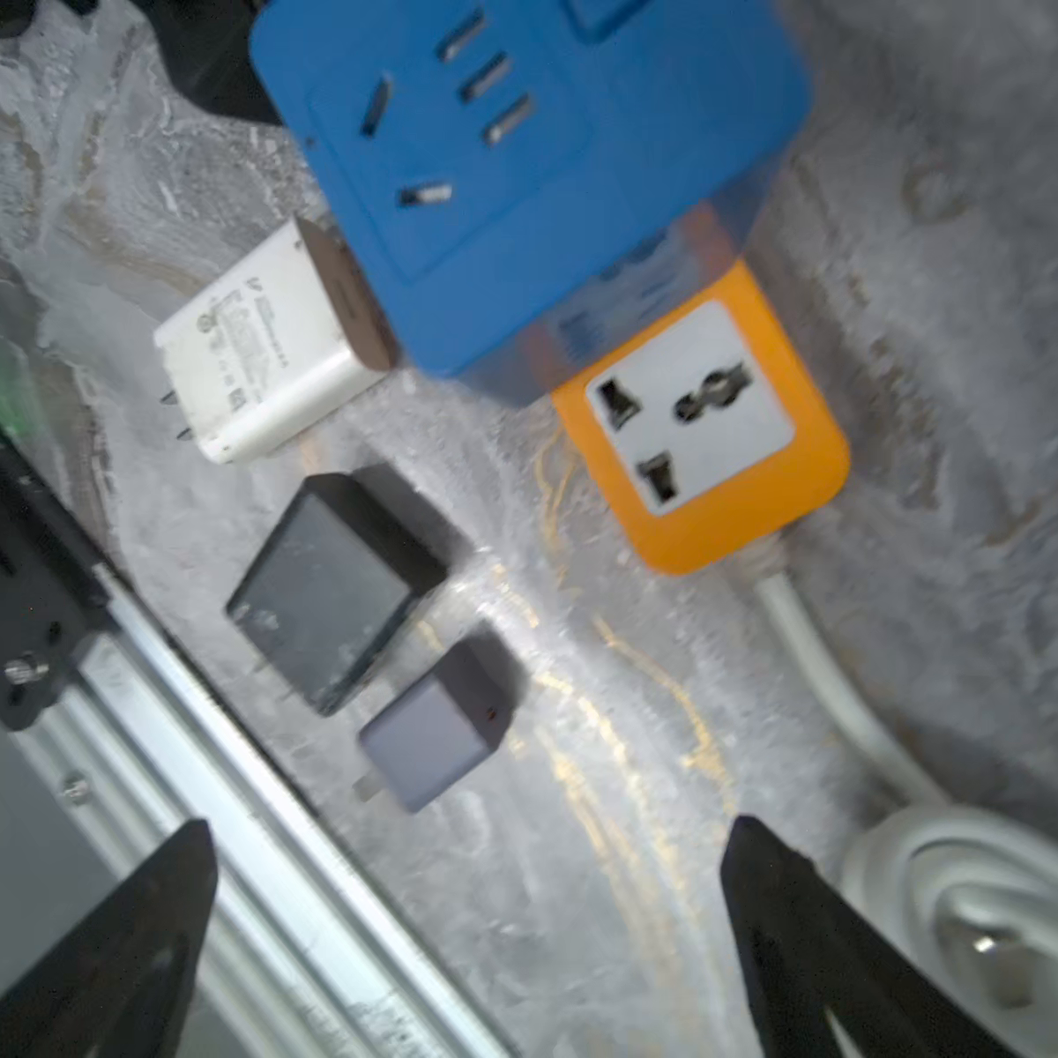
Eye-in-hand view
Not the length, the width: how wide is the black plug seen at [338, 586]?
approximately 47 mm
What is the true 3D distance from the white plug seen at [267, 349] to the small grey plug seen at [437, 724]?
approximately 110 mm
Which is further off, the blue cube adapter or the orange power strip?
the orange power strip
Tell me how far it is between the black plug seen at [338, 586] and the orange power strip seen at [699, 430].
approximately 104 mm
